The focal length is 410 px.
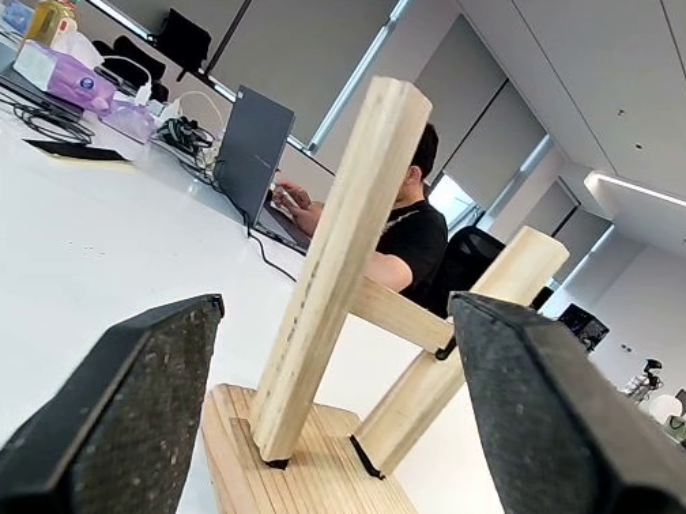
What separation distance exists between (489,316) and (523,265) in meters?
0.24

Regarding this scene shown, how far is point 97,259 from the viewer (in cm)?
35.5

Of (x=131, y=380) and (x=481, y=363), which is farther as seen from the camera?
(x=481, y=363)

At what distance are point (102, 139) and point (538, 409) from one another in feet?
2.75

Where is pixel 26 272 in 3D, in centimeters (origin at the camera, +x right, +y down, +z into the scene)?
(-21.9, 1.1, 27.8)

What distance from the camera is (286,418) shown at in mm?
220

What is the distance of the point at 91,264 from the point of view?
1.118ft

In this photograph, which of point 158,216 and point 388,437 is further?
point 158,216

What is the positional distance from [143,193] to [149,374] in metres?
0.61

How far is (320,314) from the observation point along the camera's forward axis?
21.2 centimetres

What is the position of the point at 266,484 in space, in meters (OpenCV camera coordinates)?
(-0.040, 0.119, 0.209)

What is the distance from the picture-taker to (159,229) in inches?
20.24

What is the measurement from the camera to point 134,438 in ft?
0.20

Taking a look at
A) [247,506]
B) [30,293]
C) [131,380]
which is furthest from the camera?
[30,293]

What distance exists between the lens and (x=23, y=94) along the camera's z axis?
64.7 centimetres

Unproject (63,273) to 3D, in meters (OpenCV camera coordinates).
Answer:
(-0.211, 0.013, 0.303)

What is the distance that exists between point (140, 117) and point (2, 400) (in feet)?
2.72

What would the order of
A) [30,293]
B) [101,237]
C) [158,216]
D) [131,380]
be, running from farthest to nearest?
[158,216] → [101,237] → [30,293] → [131,380]

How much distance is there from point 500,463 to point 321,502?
0.593 ft

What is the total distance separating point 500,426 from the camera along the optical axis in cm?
7.6

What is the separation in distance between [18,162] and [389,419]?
45.8 centimetres

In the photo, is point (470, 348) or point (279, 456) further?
point (279, 456)

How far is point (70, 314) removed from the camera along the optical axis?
268 mm
